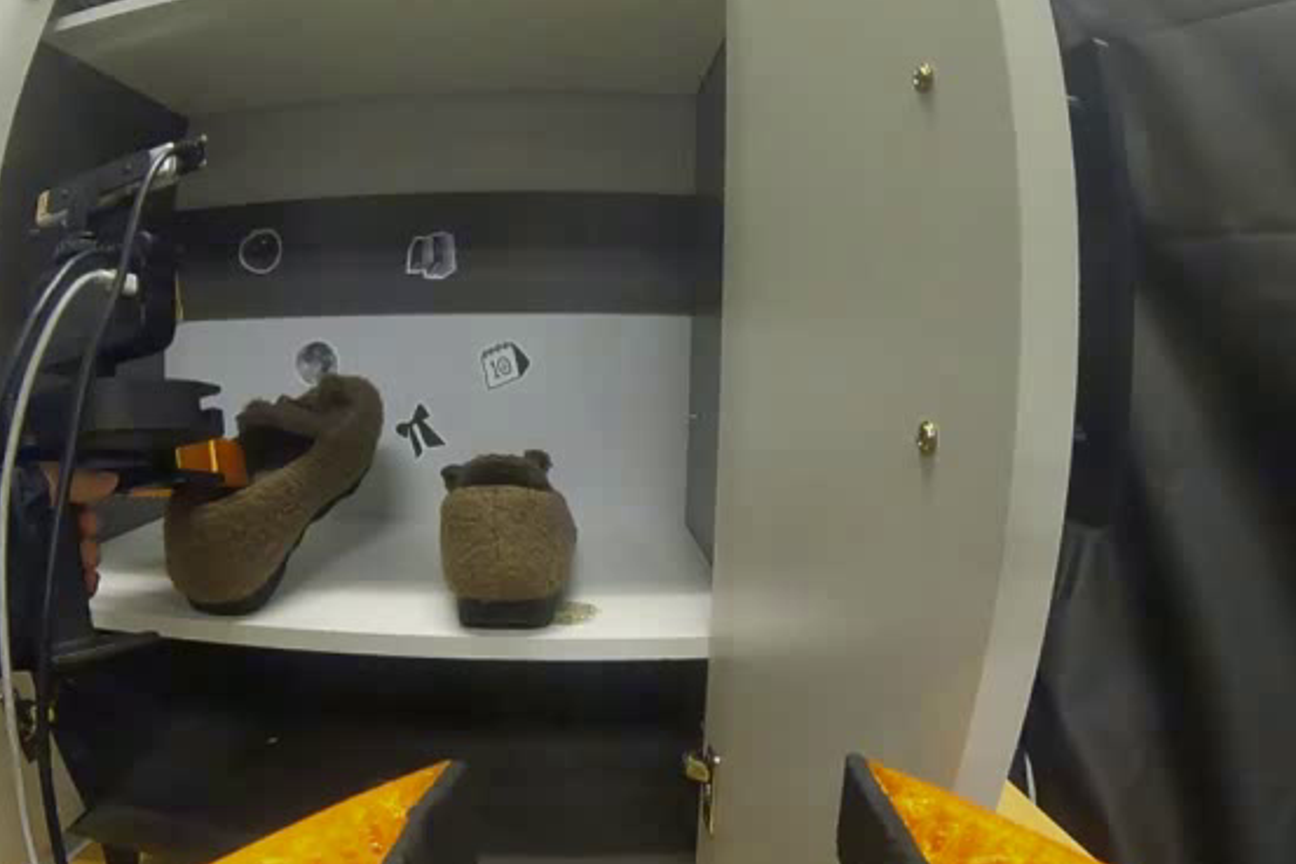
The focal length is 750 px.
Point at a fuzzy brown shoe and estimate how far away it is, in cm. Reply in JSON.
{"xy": [507, 523], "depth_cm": 40.7}
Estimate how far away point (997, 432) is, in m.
0.146
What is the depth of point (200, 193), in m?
0.573
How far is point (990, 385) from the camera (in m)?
0.149
